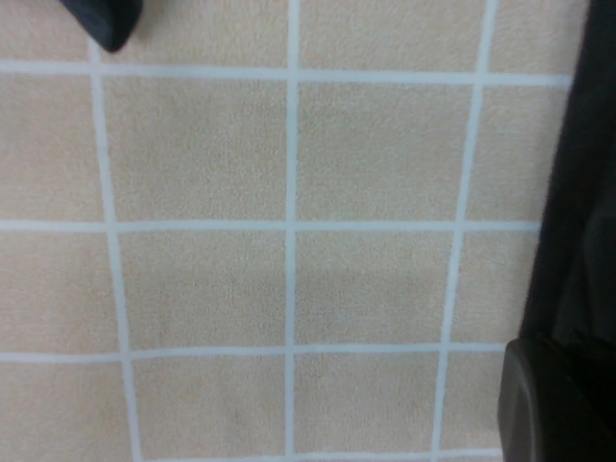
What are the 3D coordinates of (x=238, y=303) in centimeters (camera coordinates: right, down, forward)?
(-2.0, 2.1, 16.4)

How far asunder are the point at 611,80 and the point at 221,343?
12.6 cm

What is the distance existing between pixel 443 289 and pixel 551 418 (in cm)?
8.1

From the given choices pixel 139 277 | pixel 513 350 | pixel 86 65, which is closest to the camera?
pixel 513 350

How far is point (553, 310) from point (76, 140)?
13.7 cm

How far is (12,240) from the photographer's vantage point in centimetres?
15.6

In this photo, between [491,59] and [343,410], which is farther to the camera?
[343,410]

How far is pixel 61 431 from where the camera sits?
0.18m

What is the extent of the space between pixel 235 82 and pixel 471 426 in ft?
0.41

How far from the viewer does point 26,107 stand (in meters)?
0.14

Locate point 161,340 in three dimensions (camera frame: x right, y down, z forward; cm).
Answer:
(-4.2, 3.1, 16.8)

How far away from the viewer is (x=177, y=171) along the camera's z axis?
0.15 meters

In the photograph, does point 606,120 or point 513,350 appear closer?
point 513,350

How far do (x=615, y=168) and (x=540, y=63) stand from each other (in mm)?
36

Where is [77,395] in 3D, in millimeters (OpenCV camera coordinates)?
(-67, 48, 173)

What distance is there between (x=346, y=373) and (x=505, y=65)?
9.7 cm

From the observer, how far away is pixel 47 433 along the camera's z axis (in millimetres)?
177

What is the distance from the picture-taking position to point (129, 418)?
17.6 centimetres

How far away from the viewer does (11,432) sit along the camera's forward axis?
0.580ft

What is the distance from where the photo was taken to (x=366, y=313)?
0.17m

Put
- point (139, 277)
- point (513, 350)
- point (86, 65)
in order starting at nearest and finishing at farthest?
point (513, 350) → point (86, 65) → point (139, 277)

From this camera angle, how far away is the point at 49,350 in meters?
0.17

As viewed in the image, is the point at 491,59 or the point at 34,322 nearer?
the point at 491,59
